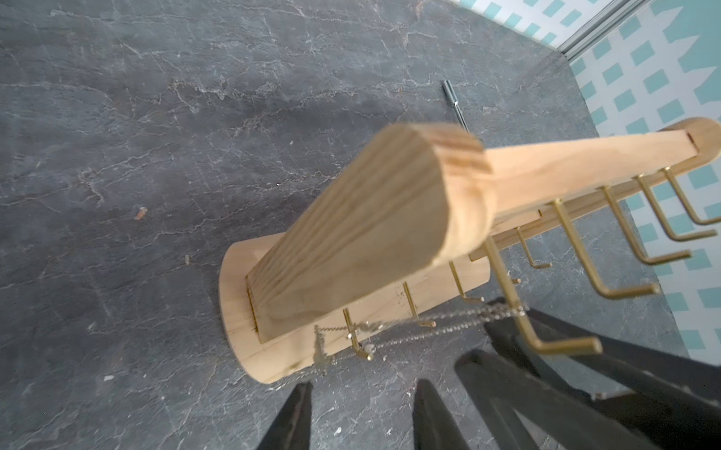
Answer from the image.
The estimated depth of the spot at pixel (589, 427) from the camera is 0.09 metres.
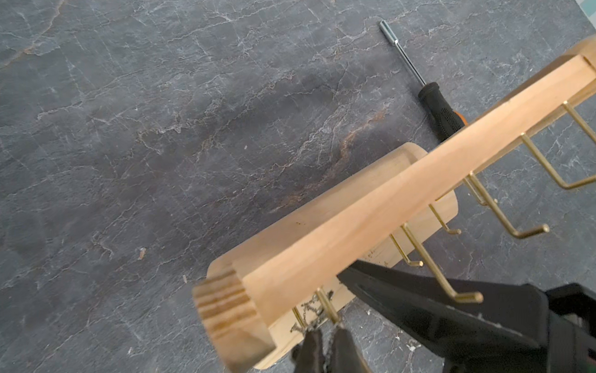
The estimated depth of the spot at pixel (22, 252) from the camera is 0.25 metres.
